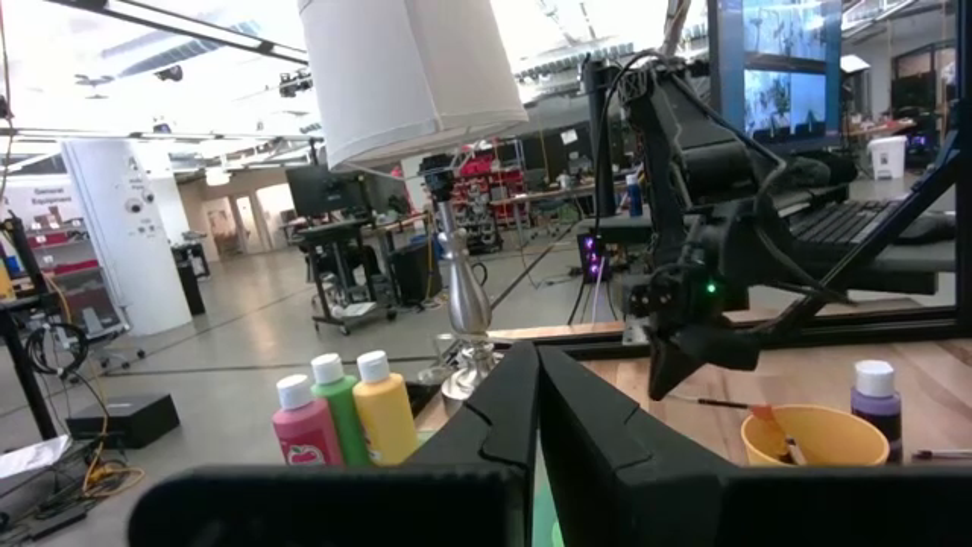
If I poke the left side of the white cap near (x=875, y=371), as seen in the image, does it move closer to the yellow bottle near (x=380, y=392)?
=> no
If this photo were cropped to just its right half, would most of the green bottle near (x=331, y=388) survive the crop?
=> no
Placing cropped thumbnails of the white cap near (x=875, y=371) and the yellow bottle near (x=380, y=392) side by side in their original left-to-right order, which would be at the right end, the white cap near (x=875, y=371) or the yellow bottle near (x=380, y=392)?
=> the white cap
